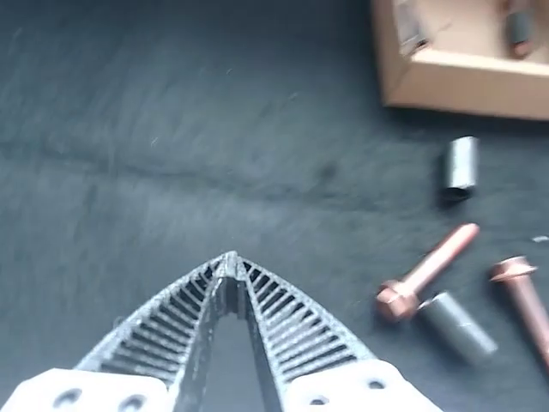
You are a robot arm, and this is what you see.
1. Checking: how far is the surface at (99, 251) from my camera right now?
I'd estimate 17.4 centimetres.
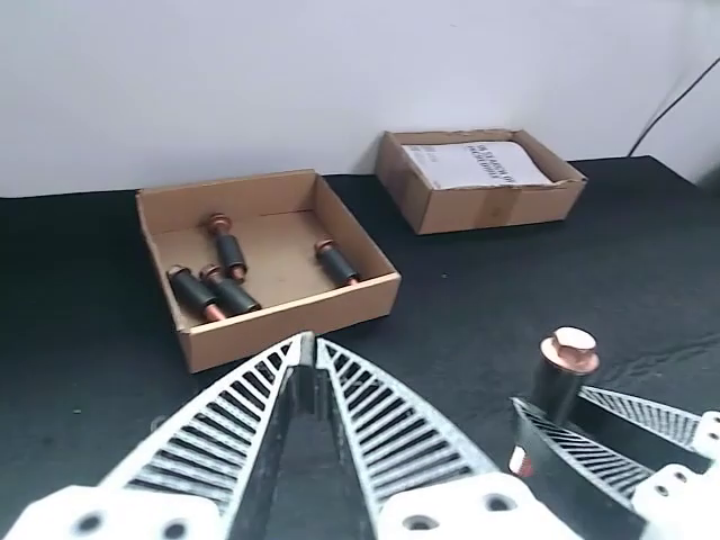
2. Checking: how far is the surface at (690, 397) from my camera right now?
I'd estimate 37.6 centimetres.
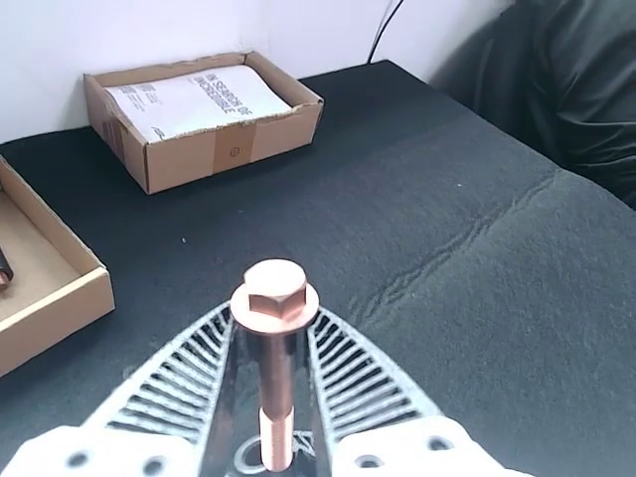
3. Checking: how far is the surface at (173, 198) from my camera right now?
I'd estimate 36.4 centimetres.
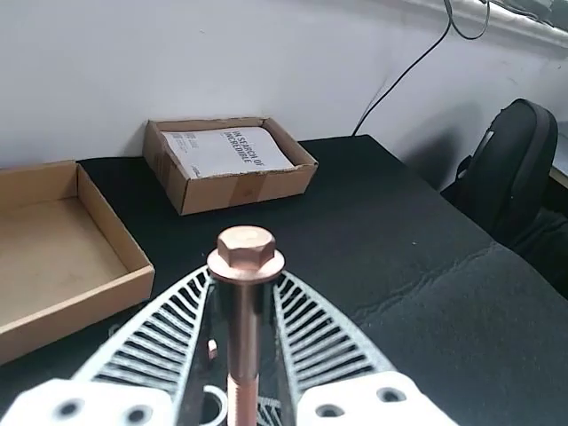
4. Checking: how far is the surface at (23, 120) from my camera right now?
I'd estimate 38.8 centimetres.
